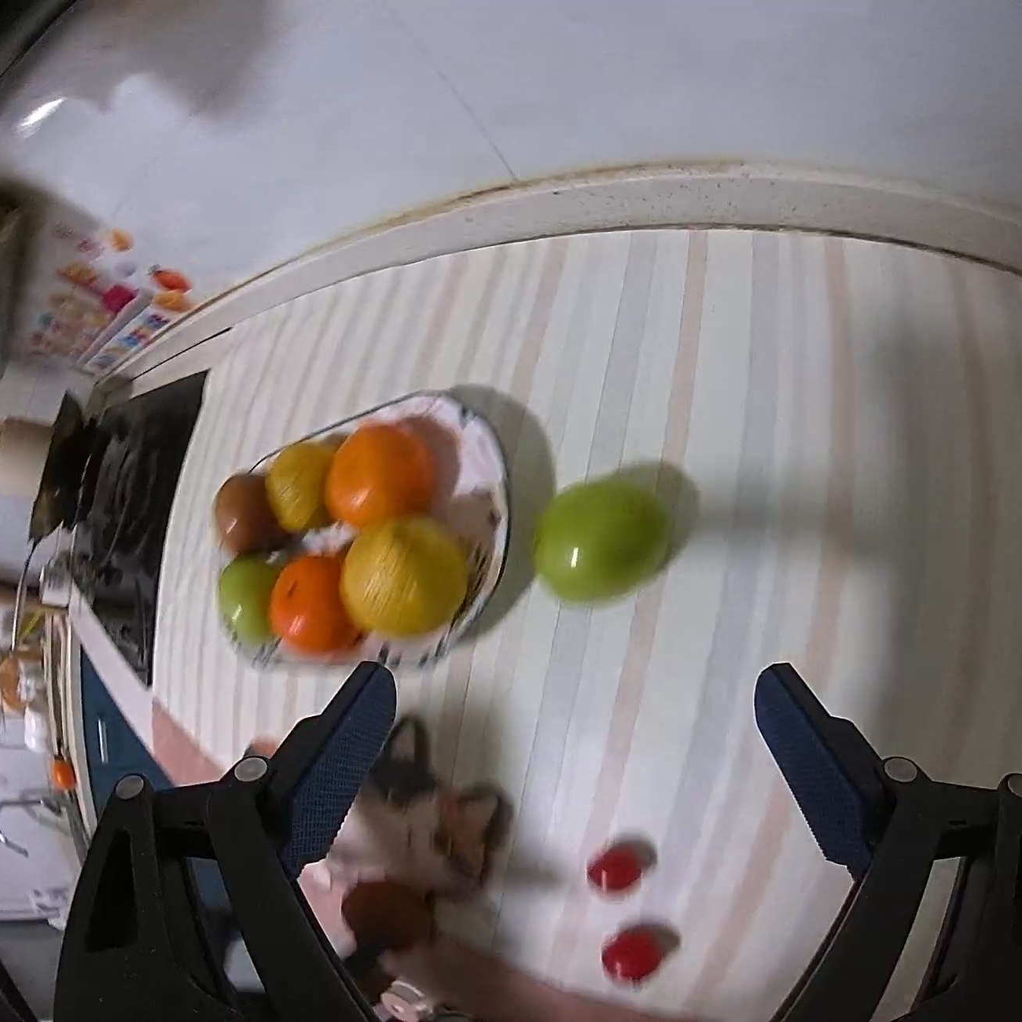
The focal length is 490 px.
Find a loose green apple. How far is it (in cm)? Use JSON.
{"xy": [600, 530], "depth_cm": 19.4}
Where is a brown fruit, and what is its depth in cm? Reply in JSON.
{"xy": [388, 912], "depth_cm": 20.4}
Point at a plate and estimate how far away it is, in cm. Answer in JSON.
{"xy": [491, 465], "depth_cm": 24.7}
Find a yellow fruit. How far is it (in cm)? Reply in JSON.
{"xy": [405, 573], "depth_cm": 20.7}
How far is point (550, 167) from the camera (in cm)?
24.3
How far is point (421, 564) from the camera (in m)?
0.211
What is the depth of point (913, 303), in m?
0.203
